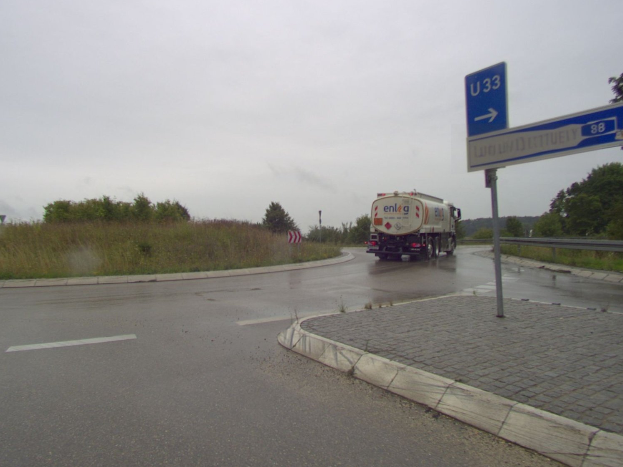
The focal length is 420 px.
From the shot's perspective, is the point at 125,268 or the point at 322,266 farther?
the point at 322,266

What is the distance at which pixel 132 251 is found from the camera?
1523cm

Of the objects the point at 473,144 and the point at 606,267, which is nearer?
the point at 473,144

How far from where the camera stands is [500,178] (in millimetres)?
5980

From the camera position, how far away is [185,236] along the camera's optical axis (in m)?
18.0

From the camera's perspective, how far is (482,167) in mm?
6231

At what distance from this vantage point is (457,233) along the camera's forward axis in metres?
6.24

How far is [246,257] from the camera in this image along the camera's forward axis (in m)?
17.1

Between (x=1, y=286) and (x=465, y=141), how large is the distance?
11.5 m

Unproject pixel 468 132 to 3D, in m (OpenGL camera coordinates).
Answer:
(2.26, 1.43, -6.26)

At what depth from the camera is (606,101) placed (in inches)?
195

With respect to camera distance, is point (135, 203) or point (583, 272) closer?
point (583, 272)

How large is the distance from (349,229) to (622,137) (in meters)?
47.5

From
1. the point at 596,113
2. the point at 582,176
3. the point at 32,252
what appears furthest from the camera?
the point at 32,252

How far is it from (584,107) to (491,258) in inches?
637

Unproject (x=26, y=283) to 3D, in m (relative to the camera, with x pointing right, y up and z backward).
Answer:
(-7.61, -1.31, -10.56)

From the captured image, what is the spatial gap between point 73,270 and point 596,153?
13.5m

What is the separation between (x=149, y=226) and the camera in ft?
64.7

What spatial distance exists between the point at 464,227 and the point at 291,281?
245 inches

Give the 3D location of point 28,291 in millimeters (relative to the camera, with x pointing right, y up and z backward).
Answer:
(-7339, -1454, -10239)

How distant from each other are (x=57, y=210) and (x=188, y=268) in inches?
478

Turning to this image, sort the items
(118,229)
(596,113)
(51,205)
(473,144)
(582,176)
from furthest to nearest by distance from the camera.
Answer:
(51,205) > (118,229) > (473,144) > (582,176) > (596,113)

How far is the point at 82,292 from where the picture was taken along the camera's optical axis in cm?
1087
